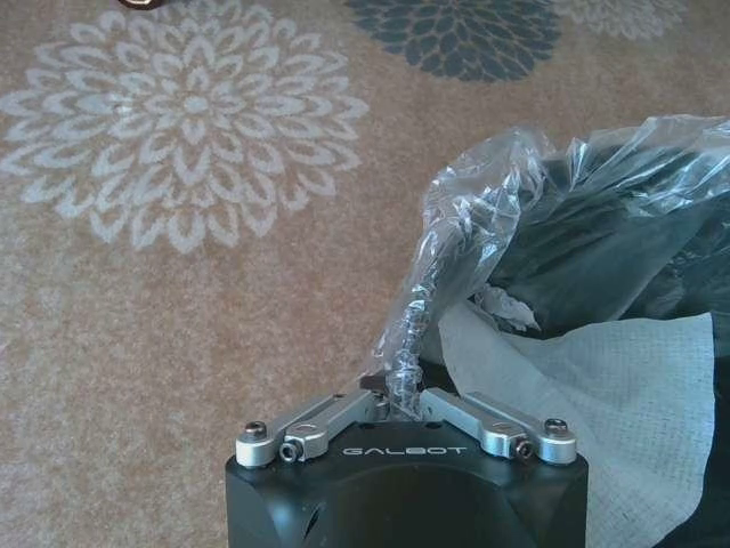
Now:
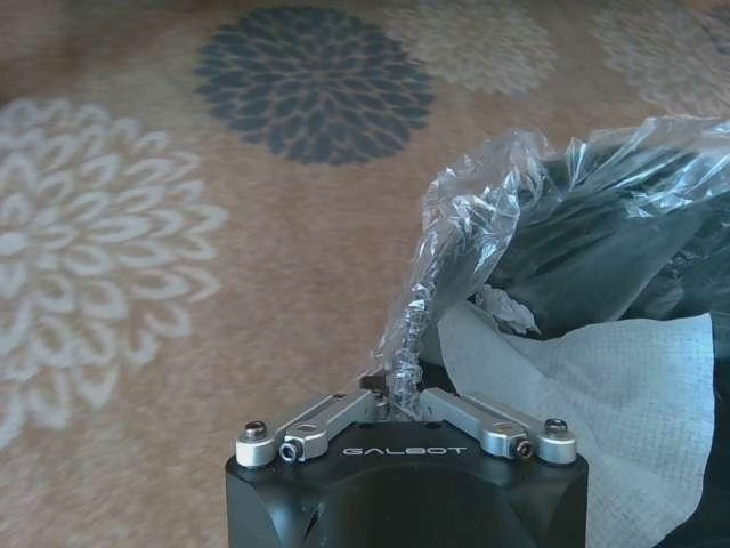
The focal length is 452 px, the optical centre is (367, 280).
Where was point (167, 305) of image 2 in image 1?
[317, 170]
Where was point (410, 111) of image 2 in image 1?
[535, 43]
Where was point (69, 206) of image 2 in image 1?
[239, 82]
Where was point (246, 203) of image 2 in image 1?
[385, 101]
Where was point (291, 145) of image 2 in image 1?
[425, 59]
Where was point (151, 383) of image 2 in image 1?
[302, 226]
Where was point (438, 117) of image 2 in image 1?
[562, 51]
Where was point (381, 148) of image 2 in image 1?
[507, 72]
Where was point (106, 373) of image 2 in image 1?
[267, 213]
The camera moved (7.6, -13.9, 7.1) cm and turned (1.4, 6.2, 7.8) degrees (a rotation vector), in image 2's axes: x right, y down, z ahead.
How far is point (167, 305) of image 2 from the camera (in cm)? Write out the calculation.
In image 1: (317, 170)
Lens distortion: small
Without the rotation = (317, 170) rotated by (-1.4, -6.2, -7.8) degrees = (253, 191)
Parallax in y = 191 − 305 = -114 px
Pixels from centre = 191 − 280 = -89 px
Depth = (focal length × move down − pixels from centre × move ahead) / parallax = (452 × (-13.9) − (-89) × 7.1) / (-114) = (-6282.8 − (-631.9)) / (-114) = -5650.9 / (-114) = 49.6 cm
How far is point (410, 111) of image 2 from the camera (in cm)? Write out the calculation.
In image 1: (535, 43)
Lens distortion: small
Without the rotation = (535, 43) rotated by (-1.4, -6.2, -7.8) degrees = (449, 47)
Parallax in y = 47 − 111 = -64 px
Pixels from centre = 47 − 280 = -233 px
Depth = (focal length × move down − pixels from centre × move ahead) / parallax = (452 × (-13.9) − (-233) × 7.1) / (-64) = (-6282.8 − (-1654.3)) / (-64) = -4628.5 / (-64) = 72.3 cm
